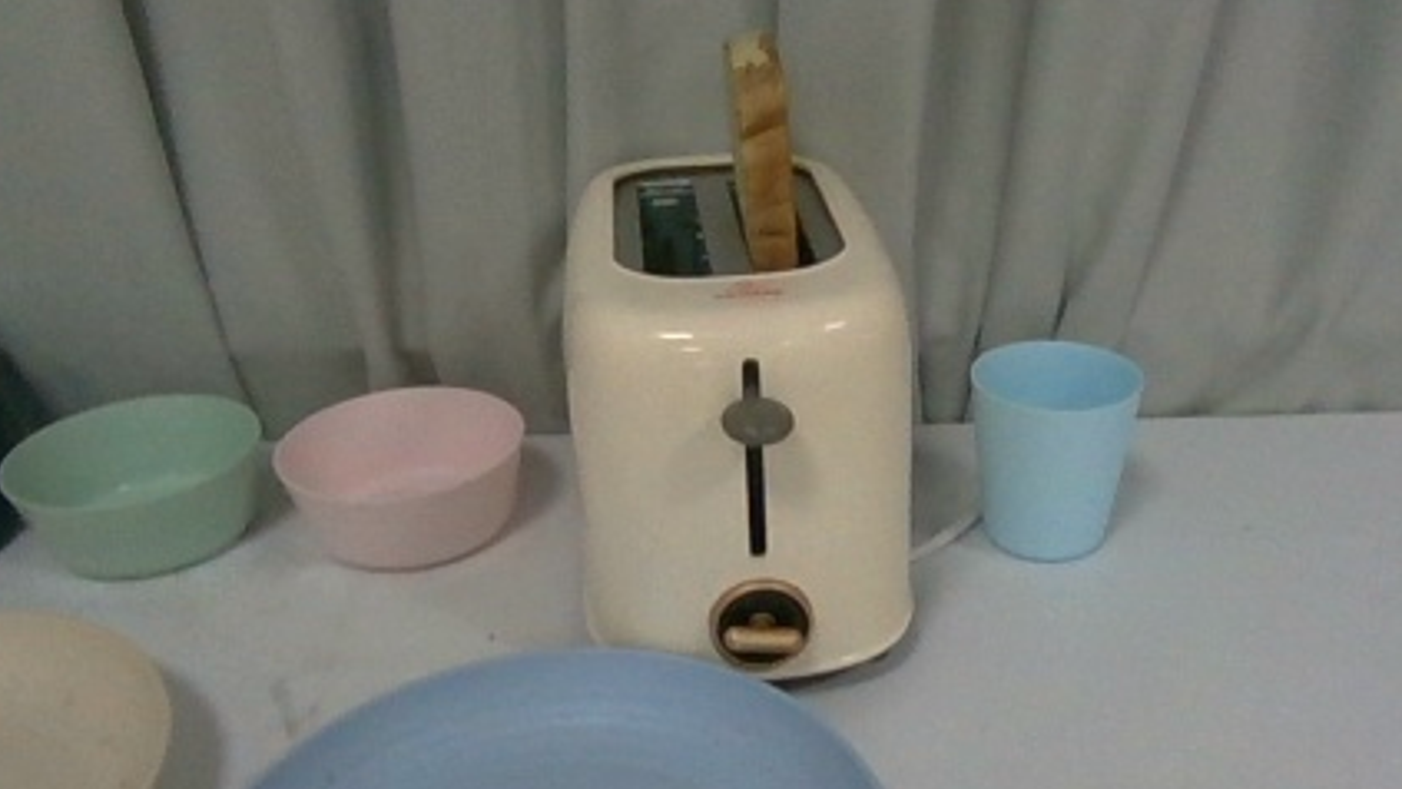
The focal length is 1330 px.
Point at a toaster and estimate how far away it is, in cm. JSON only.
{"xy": [740, 402], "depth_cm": 45.6}
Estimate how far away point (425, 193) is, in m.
0.629
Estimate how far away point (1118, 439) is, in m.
0.582
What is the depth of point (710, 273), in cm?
50.3
